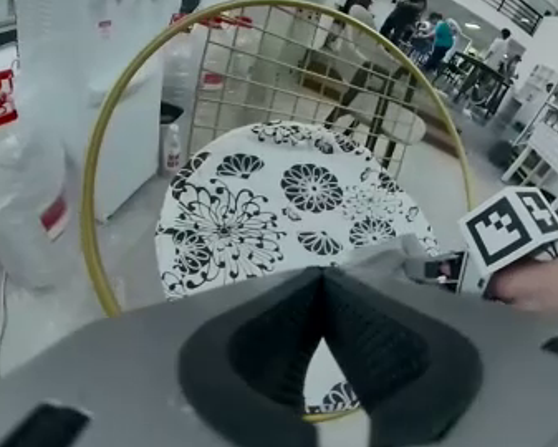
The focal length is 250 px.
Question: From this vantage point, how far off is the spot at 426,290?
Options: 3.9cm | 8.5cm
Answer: 8.5cm

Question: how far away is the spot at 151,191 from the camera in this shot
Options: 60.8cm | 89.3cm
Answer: 89.3cm

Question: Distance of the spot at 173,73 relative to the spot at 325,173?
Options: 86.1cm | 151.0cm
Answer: 86.1cm

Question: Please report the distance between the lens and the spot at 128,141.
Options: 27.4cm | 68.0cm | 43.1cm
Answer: 68.0cm

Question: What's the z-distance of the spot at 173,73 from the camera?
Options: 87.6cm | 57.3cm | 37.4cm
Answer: 87.6cm

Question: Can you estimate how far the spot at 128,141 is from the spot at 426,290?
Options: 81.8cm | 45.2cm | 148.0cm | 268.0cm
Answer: 81.8cm

